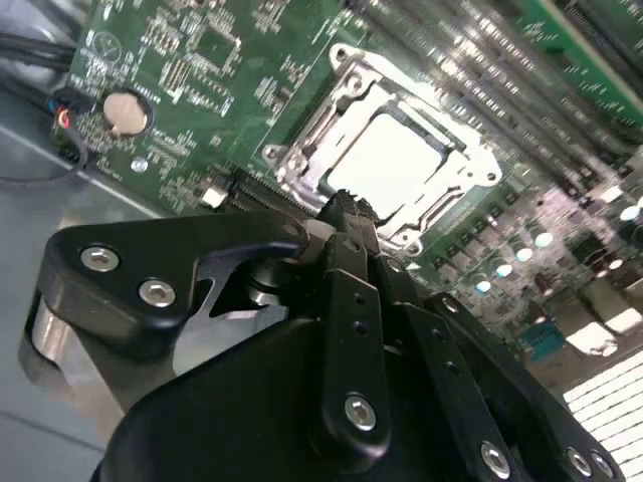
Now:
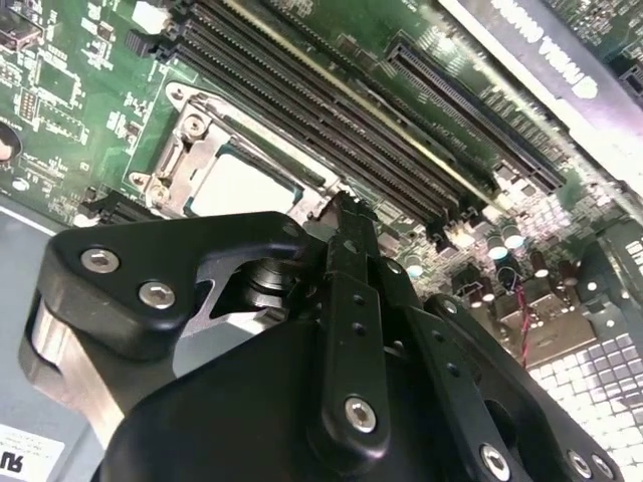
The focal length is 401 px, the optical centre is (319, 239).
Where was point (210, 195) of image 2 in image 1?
[352, 164]
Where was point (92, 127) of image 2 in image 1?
[238, 95]
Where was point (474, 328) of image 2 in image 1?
on the gripper
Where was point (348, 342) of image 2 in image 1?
on the gripper
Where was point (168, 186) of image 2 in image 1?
[309, 155]
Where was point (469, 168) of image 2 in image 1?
[611, 124]
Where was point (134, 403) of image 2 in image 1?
on the gripper
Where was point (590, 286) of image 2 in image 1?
out of view
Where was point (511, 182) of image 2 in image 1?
out of view
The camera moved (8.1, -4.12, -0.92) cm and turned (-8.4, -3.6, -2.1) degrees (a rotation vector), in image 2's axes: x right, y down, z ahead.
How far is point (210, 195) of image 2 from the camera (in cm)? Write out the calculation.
Match in image 1: (352, 164)
Lens distortion: small
Without the rotation = (352, 164) rotated by (8.4, 3.6, 2.1) degrees = (383, 102)
Disparity in x = 383 - 210 = 173 px
Pixels from centre = 383 - 319 = 64 px
Depth = (focal length × move right - pixels from centre × move ahead) / disparity = (401 × 8.1 - 64 × (-0.92)) / 173 = (3248.1 - (-58.88)) / 173 = 3306.98 / 173 = 19.1 cm
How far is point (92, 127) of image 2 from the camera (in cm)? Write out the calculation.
Match in image 1: (238, 95)
Lens distortion: small
Without the rotation = (238, 95) rotated by (8.4, 3.6, 2.1) degrees = (266, 24)
Disparity in x = 266 - 92 = 174 px
Pixels from centre = 266 - 319 = -53 px
Depth = (focal length × move right - pixels from centre × move ahead) / disparity = (401 × 8.1 - (-53) × (-0.92)) / 174 = (3248.1 - 48.76) / 174 = 3199.34 / 174 = 18.4 cm
